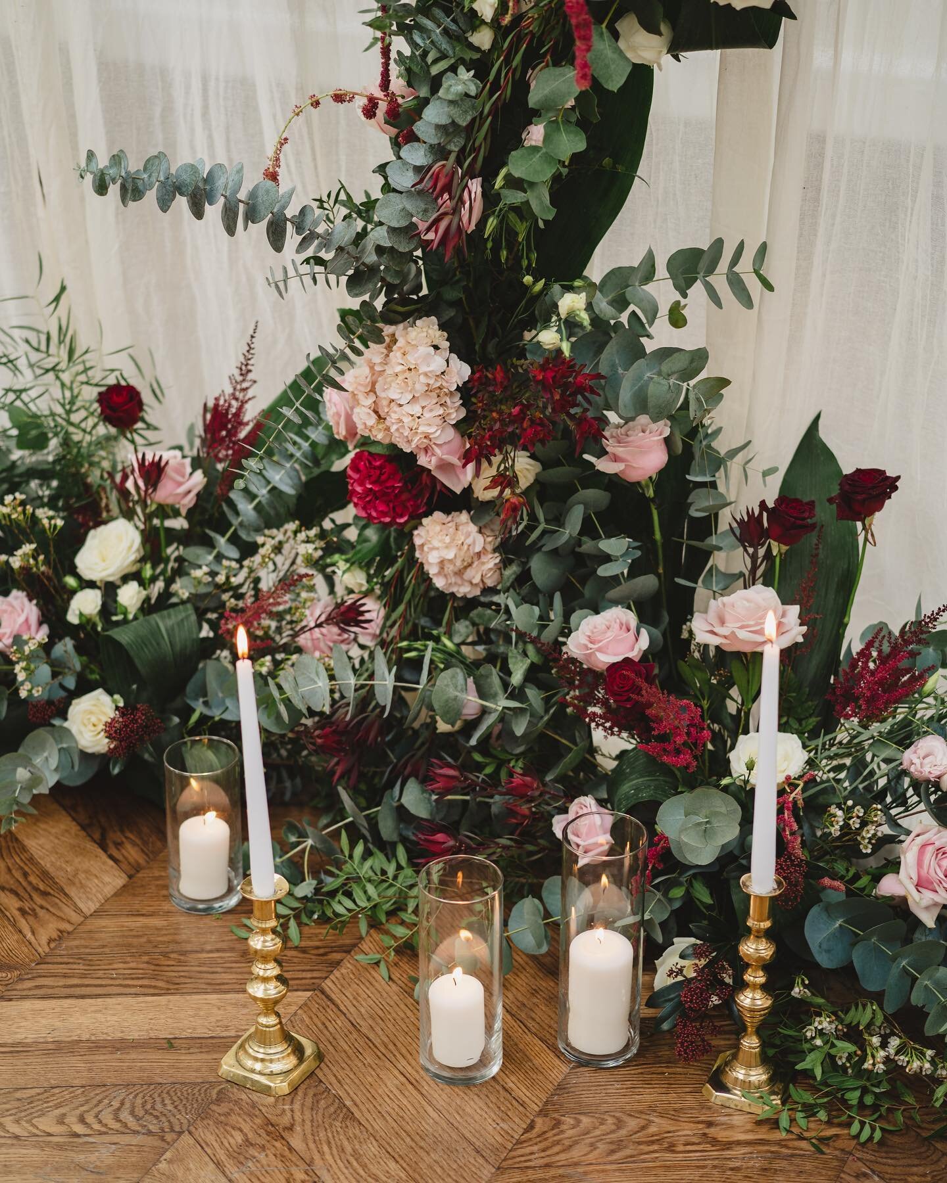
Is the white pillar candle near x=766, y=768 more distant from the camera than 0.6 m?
yes

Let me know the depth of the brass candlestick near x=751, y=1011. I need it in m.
~1.35 m

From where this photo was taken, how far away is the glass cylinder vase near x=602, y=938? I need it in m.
~1.40 m

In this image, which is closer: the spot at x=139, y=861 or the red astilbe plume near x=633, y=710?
the red astilbe plume near x=633, y=710

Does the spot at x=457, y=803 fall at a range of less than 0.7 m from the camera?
no

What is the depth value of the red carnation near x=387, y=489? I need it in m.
~1.54 m

